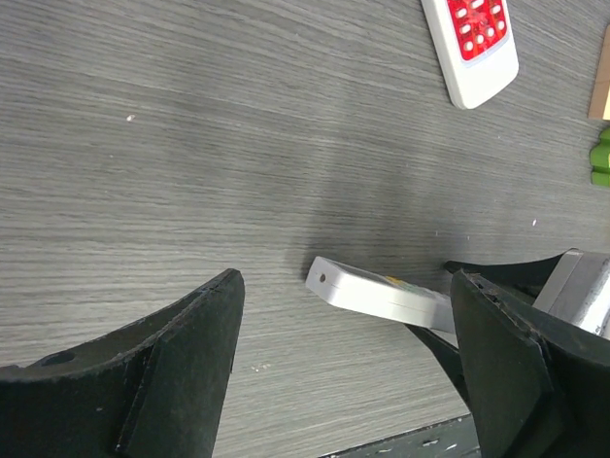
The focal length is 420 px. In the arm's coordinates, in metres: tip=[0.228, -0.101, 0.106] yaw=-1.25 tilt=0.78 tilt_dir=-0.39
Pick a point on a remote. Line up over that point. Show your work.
Remote: pixel (466, 15)
Where the gripper would land: (259, 214)
Error right in the picture ~ 0.124 m
Error up in the picture ~ 0.106 m
Picture right, in the arm's axes = (cos(yaw), sin(yaw)) = (cos(-1.25), sin(-1.25)) = (0.315, -0.949)
Picture up, in the arm's axes = (-sin(yaw), cos(yaw)) = (0.949, 0.315)
Move = error right * picture right + error up * picture up = 0.124 * (0.315, -0.949) + 0.106 * (0.949, 0.315) = (0.140, -0.084) m
New position = tip + move = (0.228, -0.101) + (0.140, -0.084) = (0.368, -0.185) m
Length of the move = sqrt(0.140**2 + (-0.084)**2) = 0.163 m
Lined up to begin with (within 0.02 m)? 0.163 >= 0.02, so no
